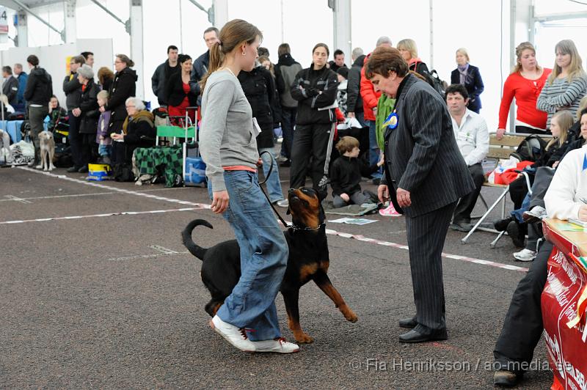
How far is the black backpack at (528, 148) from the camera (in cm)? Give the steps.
Opposite edges: (539, 135), (519, 161)
Physical span ≈ 32.7 cm
Apparent span = √((539 − 519)² + (161 − 135)²) = 33 px
Focal length ≈ 790 px
Depth = focal length × physical span ÷ apparent span = 790 × 32.7 ÷ 33 = 782.8 cm
